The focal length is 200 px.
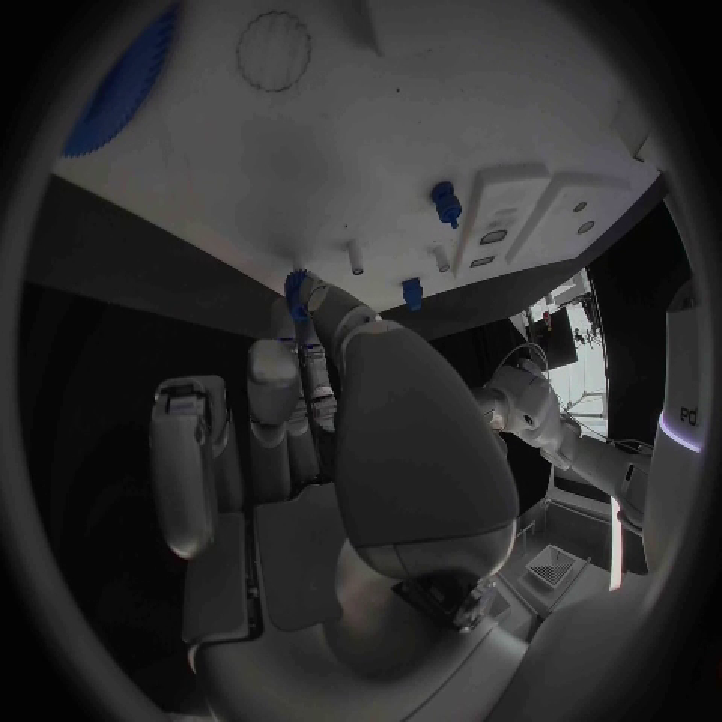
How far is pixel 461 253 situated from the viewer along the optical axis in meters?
0.153

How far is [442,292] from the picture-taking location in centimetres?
25.7

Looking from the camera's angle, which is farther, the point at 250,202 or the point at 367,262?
the point at 367,262

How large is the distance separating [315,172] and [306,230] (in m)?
0.035

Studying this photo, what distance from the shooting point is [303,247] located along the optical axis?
0.398 feet

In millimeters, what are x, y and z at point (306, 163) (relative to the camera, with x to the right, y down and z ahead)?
(-22, -68, 70)

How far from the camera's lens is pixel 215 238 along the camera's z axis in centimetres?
8.9

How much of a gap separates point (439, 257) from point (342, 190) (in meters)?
0.099

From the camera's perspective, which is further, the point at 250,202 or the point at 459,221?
the point at 459,221

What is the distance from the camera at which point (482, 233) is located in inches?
4.90

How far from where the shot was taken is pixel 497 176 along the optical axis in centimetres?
8.0

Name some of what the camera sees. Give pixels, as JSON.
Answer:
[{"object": "small blue gear", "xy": [298, 286]}]

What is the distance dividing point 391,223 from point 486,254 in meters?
0.104

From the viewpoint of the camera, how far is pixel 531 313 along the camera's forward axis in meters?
1.277

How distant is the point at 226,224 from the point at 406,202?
0.102 meters

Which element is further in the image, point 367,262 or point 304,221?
point 367,262

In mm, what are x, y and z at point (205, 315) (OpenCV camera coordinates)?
(-146, -35, 162)

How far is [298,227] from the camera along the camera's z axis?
0.345 ft
